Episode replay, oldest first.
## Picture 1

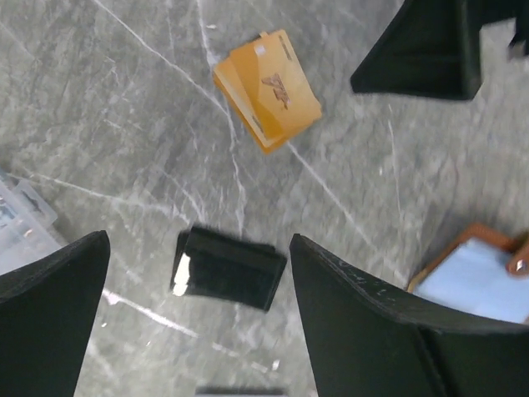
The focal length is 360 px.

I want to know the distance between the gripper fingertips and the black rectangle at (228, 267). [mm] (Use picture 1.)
179 millimetres in a straight line.
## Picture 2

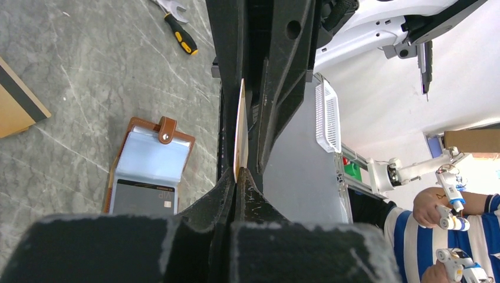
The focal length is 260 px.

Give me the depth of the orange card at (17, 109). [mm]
Looks like 276 millimetres.
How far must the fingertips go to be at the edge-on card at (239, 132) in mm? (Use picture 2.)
It measures 25 millimetres.
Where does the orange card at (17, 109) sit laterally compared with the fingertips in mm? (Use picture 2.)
249 millimetres left, approximately.
